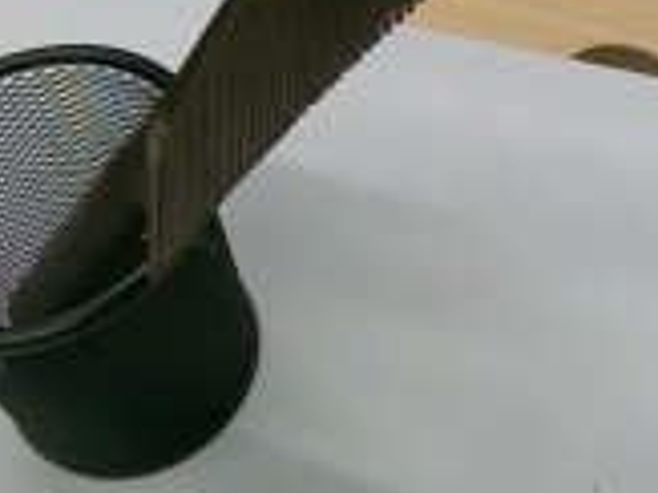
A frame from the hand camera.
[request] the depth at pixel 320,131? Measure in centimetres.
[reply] Approximately 33.4 centimetres.
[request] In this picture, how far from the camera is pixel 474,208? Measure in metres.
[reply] Approximately 0.309 metres.
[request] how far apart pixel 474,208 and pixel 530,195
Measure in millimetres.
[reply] Approximately 20 millimetres.
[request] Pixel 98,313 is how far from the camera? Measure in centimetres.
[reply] Approximately 18.8 centimetres.
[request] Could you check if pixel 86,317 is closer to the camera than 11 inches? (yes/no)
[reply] Yes.
